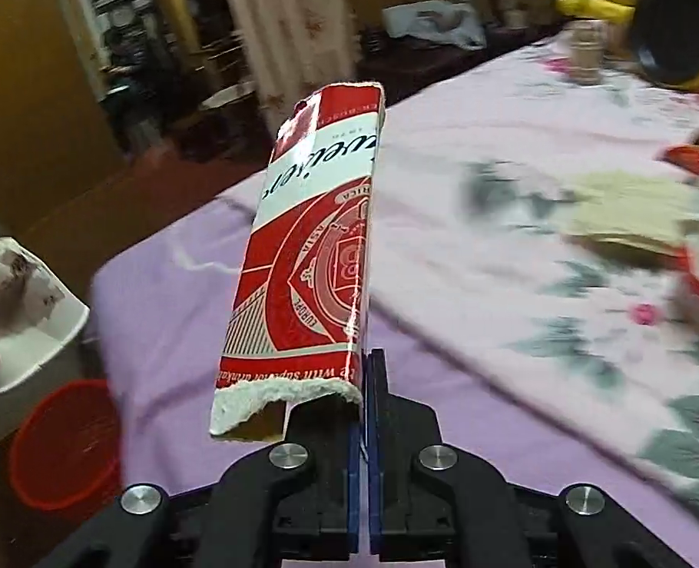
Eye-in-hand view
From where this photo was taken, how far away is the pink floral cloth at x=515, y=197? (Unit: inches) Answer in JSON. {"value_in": 13.8}
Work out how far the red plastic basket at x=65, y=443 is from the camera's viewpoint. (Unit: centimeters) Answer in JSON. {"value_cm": 59.0}
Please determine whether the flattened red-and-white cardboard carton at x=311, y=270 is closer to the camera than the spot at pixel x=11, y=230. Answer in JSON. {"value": true}
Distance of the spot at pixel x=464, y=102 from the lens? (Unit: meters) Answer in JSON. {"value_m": 0.503}
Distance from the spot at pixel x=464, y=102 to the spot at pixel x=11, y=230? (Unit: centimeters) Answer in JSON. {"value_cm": 161.1}
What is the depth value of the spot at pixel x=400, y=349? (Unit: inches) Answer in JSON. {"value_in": 10.9}
